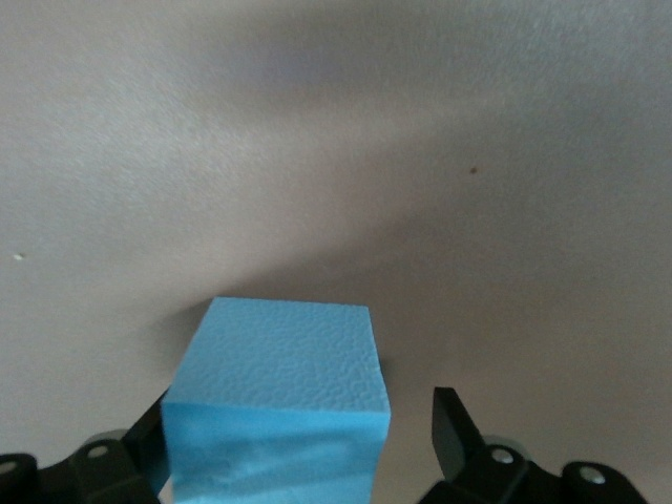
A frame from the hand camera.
Which sits further from the lens, the point at (x=470, y=333) or the point at (x=159, y=181)?

The point at (x=470, y=333).

Which sits further from the lens, the point at (x=17, y=116) or the point at (x=399, y=445)?

The point at (x=399, y=445).

Which sits further from the lens, the point at (x=540, y=327) or the point at (x=331, y=77)?

The point at (x=540, y=327).

How far into the scene is the point at (x=364, y=313), counting from the camera?

Roughly 5.9 inches.

